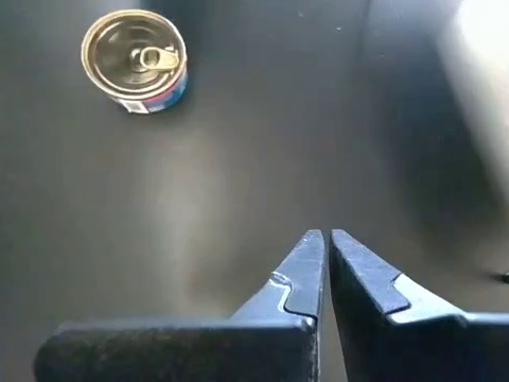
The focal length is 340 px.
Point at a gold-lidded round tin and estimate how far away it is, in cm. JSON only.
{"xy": [135, 57], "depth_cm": 32.5}
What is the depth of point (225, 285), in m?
0.33
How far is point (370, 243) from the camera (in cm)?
35.9
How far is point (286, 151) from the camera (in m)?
0.36
